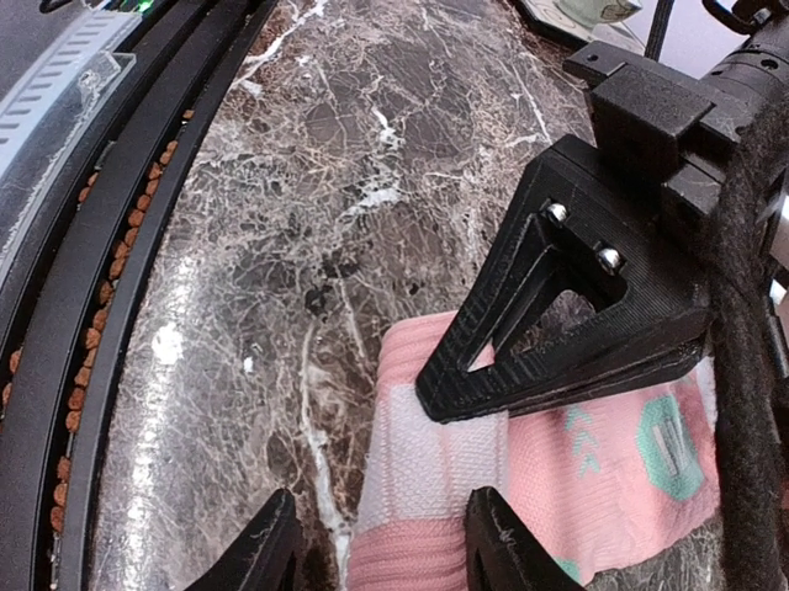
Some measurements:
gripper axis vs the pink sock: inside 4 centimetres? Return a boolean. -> False
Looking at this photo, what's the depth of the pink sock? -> 12.2 centimetres.
